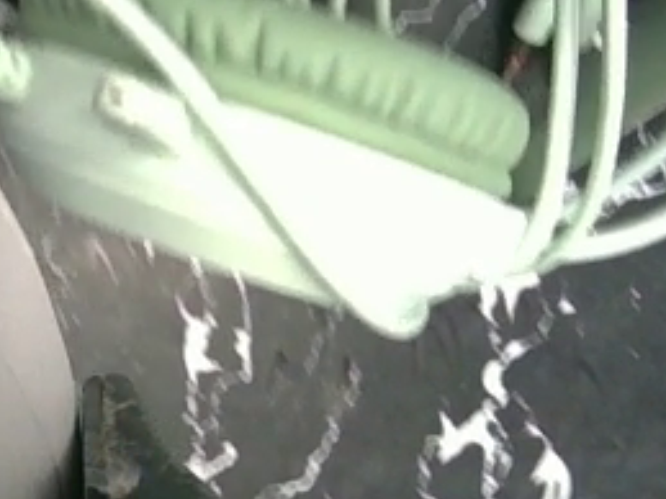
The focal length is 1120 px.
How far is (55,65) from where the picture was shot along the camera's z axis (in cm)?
18.2

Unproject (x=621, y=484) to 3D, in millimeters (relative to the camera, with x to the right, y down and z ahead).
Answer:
(85, 73, 367)

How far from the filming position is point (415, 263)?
0.194 metres

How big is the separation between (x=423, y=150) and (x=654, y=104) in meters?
0.114

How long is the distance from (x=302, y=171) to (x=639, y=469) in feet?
0.756

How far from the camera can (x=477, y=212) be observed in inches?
7.93

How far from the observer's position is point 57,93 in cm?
18.2

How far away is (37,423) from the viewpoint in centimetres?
10.3

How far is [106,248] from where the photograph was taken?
271 millimetres

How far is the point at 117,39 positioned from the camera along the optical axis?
0.566 ft

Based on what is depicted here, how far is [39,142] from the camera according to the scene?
186mm

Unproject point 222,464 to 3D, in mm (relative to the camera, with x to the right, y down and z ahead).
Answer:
(-31, 59, 305)

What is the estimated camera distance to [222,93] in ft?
0.562

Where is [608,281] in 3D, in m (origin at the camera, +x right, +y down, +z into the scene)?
(0.075, 0.009, 0.339)
